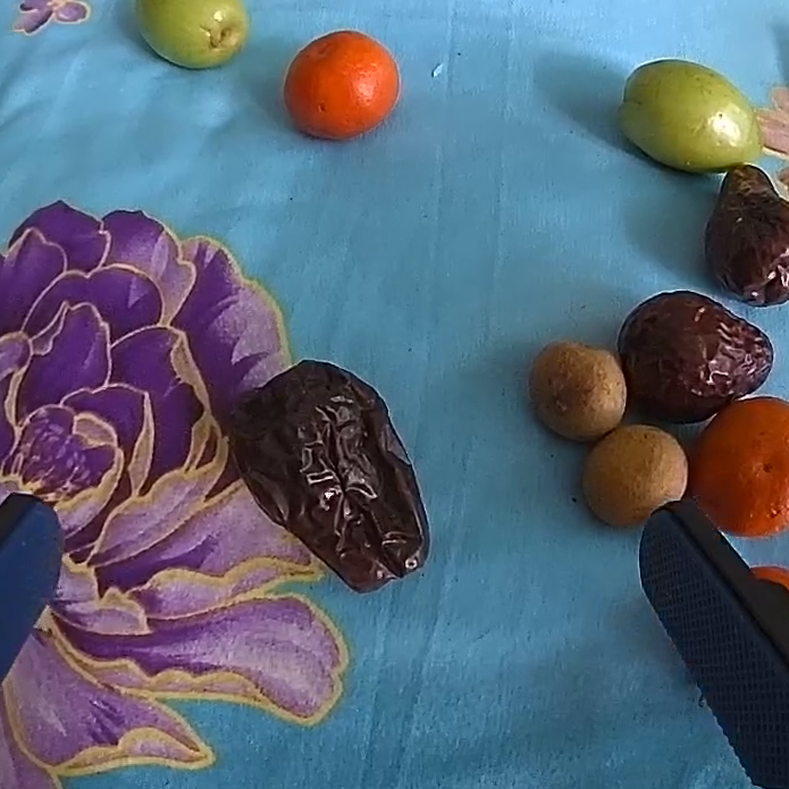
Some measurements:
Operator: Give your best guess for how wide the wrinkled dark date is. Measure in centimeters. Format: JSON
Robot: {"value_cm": 3.4}
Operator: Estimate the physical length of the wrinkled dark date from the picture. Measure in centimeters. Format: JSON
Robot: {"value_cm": 5.3}
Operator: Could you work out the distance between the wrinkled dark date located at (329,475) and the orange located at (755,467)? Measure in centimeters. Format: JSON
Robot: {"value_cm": 10.2}
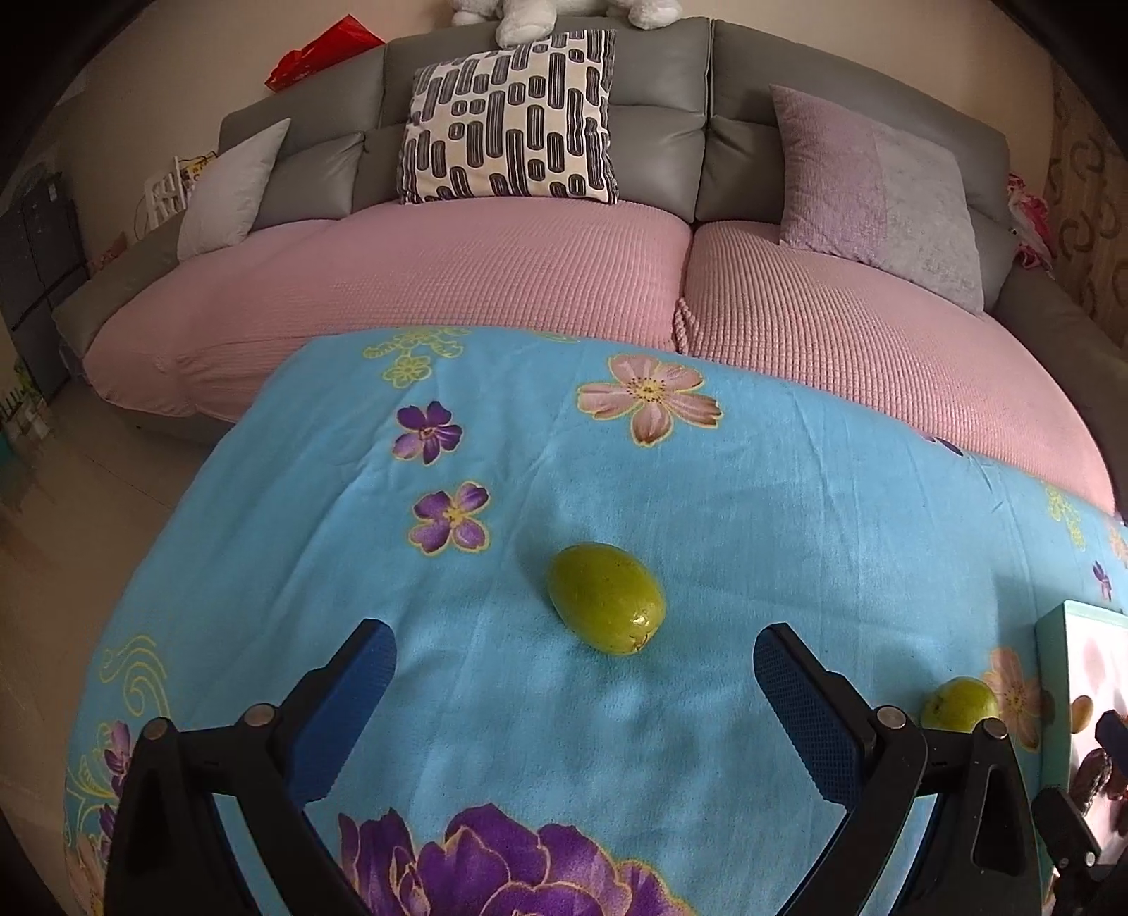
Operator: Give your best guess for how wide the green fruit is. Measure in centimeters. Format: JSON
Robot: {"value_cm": 5.0}
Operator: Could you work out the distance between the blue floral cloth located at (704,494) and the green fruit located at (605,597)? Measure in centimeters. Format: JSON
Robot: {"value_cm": 9.1}
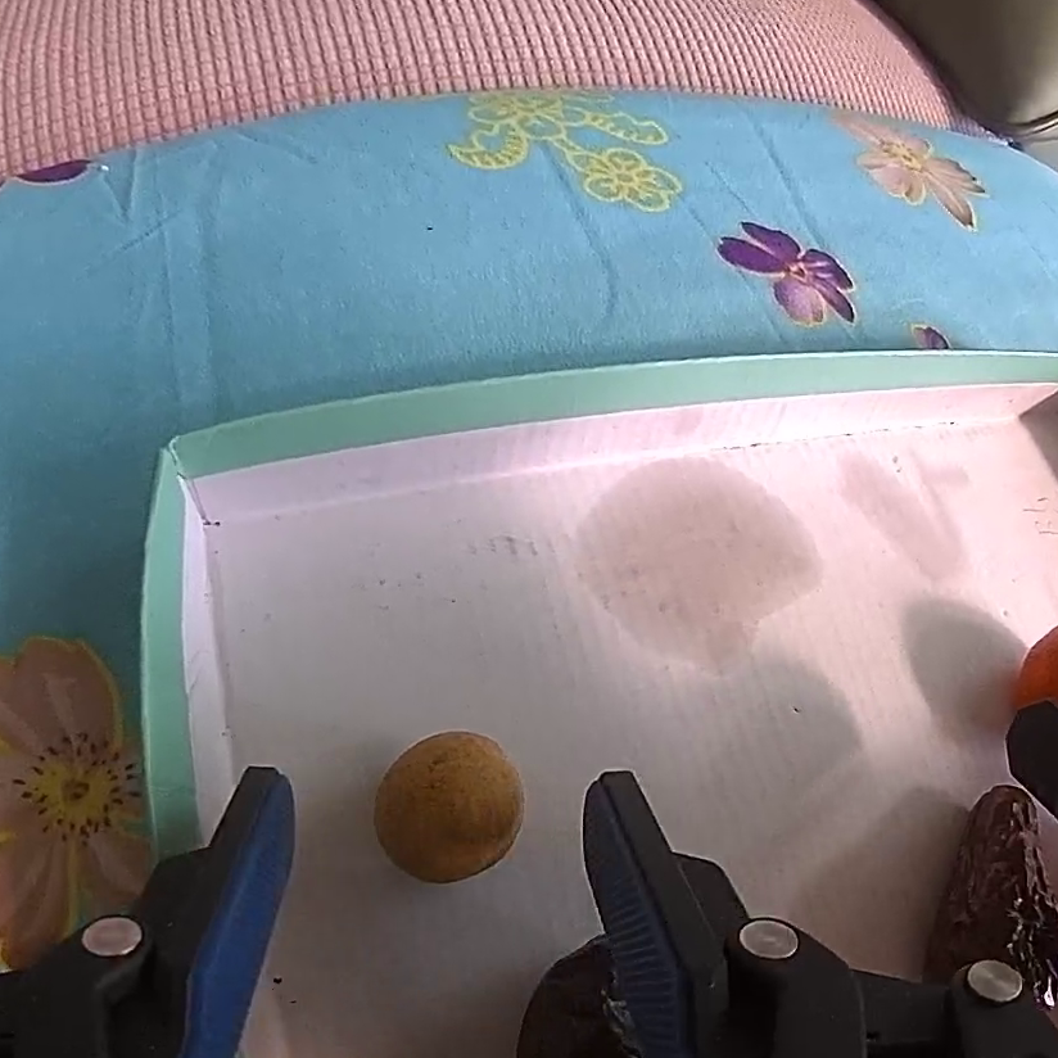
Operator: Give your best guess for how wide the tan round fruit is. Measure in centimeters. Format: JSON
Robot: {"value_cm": 2.6}
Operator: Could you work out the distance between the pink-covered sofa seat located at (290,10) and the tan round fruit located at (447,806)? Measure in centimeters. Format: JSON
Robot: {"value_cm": 33.3}
